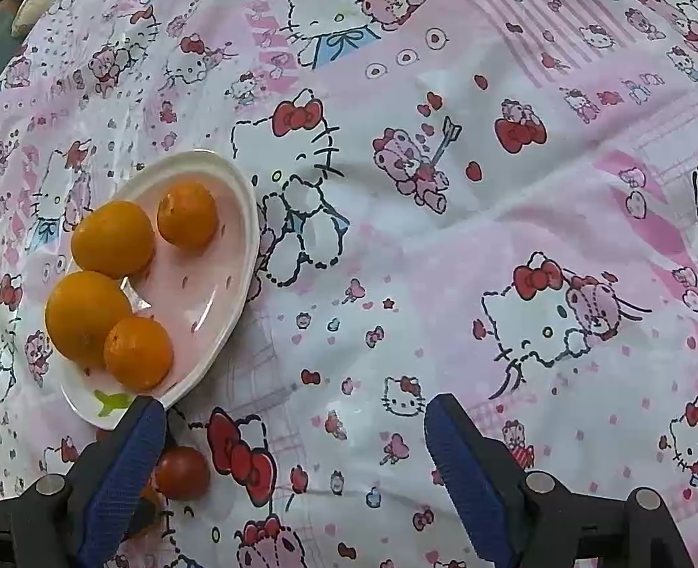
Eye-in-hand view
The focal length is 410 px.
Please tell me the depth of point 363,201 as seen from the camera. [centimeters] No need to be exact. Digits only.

22

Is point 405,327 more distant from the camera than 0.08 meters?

yes

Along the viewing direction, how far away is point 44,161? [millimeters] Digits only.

365

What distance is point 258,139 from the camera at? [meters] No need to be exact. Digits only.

0.26

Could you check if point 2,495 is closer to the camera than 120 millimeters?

no

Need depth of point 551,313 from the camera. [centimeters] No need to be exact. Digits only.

16

